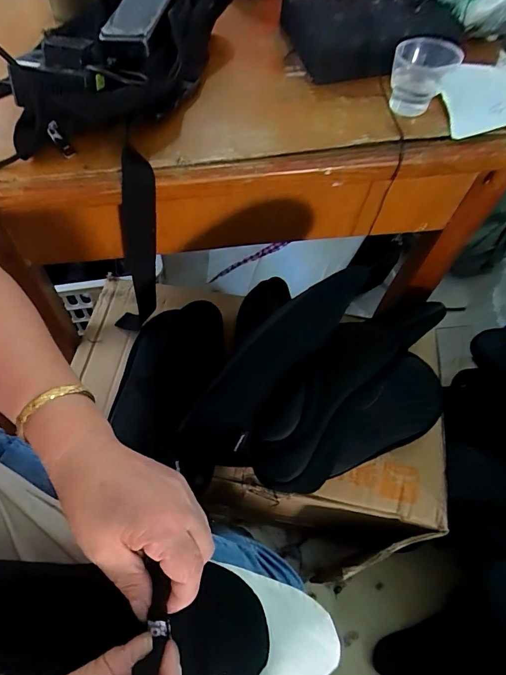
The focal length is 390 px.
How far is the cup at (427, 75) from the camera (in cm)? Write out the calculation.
Edge pixels: (418, 37), (418, 117)
Real span ≈ 7.6 cm
Span in pixels = 117 − 37 = 80 px
Depth = focal length × real span / span in pixels = 390 × 7.6 / 80 = 37.0 cm
